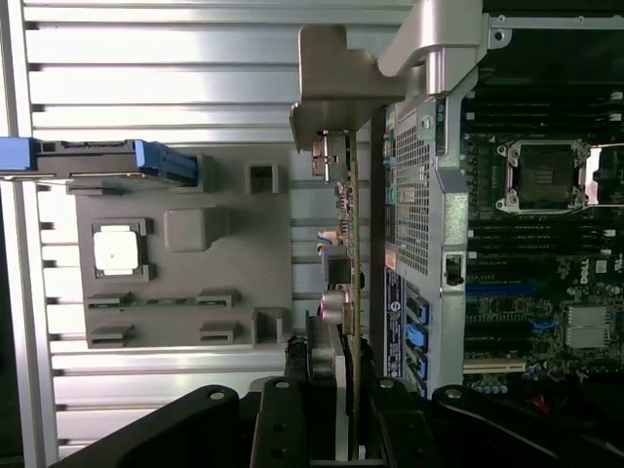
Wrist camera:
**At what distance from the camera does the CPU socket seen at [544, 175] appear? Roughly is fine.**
Somewhere near 390 millimetres.

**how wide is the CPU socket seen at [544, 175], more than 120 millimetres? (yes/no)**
no

